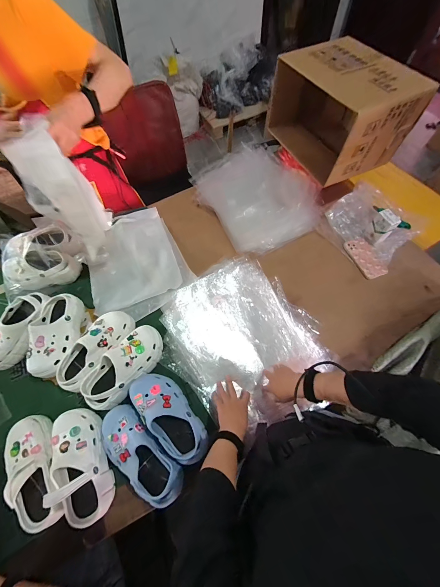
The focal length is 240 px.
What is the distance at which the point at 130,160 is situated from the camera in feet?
3.898

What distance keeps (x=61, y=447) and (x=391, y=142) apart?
4.026 ft

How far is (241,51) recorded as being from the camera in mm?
1763

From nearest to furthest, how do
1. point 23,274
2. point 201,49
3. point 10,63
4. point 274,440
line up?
1. point 274,440
2. point 10,63
3. point 23,274
4. point 201,49

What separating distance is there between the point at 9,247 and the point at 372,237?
1252 mm

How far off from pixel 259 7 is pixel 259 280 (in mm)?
2182

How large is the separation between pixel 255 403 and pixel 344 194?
2.550 ft

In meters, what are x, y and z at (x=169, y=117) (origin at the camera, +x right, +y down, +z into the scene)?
(-0.241, -0.847, 1.136)

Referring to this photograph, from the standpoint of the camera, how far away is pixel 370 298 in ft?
2.496

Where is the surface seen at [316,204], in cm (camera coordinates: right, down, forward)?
(35.1, -32.6, 86.1)

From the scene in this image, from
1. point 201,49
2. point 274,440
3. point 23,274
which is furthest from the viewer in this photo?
point 201,49

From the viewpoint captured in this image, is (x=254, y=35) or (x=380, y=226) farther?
(x=254, y=35)

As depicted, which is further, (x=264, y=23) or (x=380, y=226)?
(x=264, y=23)

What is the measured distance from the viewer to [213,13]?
62.48 inches

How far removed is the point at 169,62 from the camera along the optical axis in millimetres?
1722

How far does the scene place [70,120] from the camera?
21.91 inches

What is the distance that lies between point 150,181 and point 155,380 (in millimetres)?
1103

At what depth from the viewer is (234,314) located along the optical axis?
708 millimetres

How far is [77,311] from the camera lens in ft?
2.404

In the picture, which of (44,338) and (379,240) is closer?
(44,338)

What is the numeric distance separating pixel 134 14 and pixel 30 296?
2.005m

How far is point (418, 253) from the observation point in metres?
0.801

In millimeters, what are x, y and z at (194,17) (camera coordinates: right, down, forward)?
(-168, -1844, 1579)
